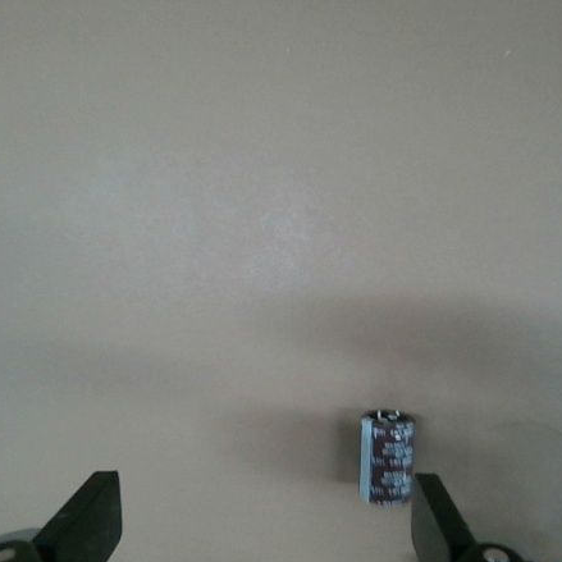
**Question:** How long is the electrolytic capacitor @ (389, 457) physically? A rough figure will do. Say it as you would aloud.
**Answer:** two inches

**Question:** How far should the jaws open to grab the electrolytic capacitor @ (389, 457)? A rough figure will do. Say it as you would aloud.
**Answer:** one inch

